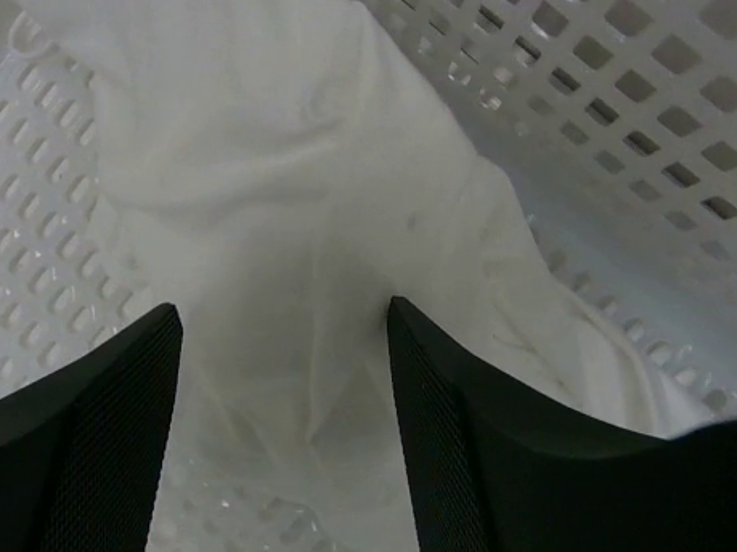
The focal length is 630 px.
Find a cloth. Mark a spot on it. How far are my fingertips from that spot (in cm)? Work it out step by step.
Where the fingertips would meet: pixel (281, 315), depth ≈ 14.9 cm
Cloth: pixel (291, 183), depth ≈ 15.5 cm
Forward = object depth - fingertip depth = 15.5 - 14.9 = 0.6 cm
Right of the fingertips ≈ 0.2 cm
Down from the fingertips ≈ -3.1 cm
Distance = sqrt(forward^2 + right^2 + down^2) = sqrt(0.6^2 + 0.2^2 + (-3.1)^2) = 3.2 cm
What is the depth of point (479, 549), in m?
0.074
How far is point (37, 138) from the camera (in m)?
0.205
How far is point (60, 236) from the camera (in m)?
0.206
